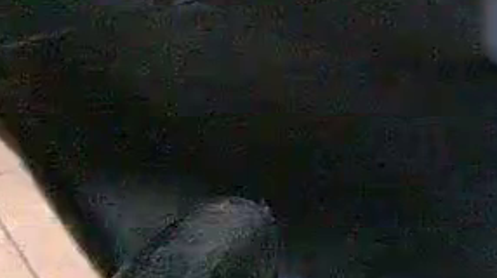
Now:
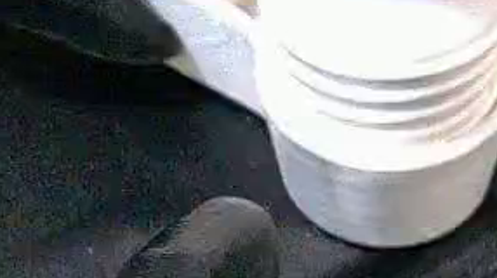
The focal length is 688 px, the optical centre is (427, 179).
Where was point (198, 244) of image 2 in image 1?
on the gripper
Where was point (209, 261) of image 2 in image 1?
on the gripper
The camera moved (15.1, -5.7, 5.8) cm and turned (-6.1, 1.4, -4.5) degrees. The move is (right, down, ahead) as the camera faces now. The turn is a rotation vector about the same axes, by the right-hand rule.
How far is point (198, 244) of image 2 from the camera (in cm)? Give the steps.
In image 1: it moves with the camera, so can't triangulate
Depth by eye ≈ 8.3 cm
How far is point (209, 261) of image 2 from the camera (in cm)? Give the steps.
In image 1: it moves with the camera, so can't triangulate
Depth by eye ≈ 8.0 cm
